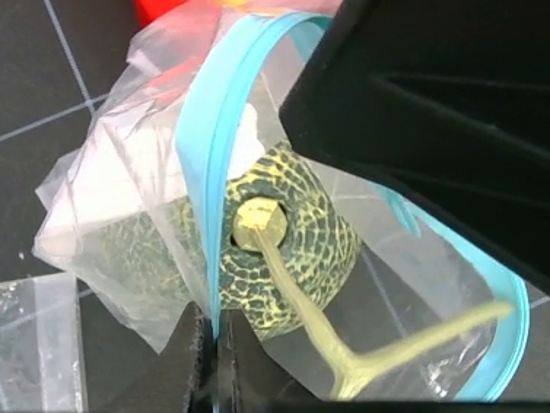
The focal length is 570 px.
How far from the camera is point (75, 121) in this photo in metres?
0.340

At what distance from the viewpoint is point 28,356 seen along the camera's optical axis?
29.7cm

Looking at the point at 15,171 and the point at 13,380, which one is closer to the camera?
the point at 13,380

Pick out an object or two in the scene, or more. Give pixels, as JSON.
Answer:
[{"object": "green melon", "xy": [293, 244]}]

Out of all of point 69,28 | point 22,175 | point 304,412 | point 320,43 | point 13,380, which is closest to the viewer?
point 304,412

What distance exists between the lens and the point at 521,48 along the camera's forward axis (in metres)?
0.068

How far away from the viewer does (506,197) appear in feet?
0.289

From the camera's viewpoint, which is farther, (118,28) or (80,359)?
(118,28)

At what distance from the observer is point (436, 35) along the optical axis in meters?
0.076

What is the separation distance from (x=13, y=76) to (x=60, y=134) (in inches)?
1.98

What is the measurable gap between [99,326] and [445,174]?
25.3cm

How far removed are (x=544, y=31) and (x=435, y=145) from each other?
29 millimetres

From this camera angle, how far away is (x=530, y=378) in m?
0.313

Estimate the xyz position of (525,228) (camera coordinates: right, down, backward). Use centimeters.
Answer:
(3.6, 0.3, -8.5)

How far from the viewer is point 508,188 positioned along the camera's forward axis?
87 millimetres

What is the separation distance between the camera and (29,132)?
33.7 cm

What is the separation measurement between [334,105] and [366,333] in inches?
9.12

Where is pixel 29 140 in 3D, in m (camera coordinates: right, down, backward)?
(-0.146, -0.039, -0.335)
